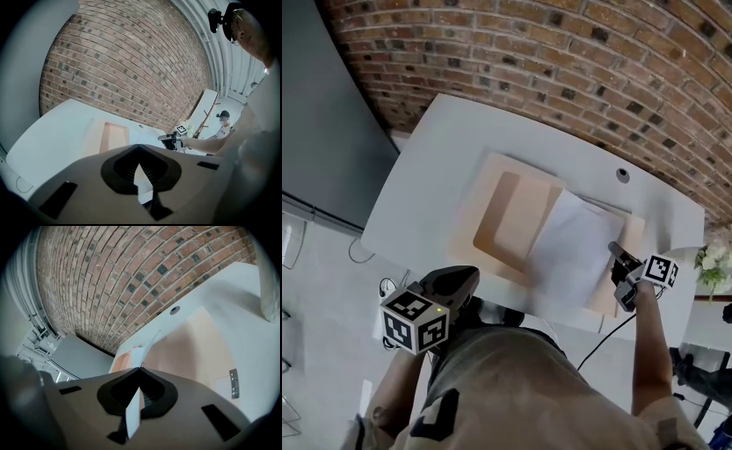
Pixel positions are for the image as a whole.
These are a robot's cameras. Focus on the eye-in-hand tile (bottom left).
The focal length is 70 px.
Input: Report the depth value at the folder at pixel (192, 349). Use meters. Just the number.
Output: 0.141
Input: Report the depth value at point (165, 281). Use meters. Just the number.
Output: 0.268
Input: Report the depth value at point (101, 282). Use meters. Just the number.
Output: 0.306
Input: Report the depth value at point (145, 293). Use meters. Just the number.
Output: 0.335
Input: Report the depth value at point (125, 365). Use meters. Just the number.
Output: 0.389
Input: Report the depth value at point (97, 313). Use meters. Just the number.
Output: 0.496
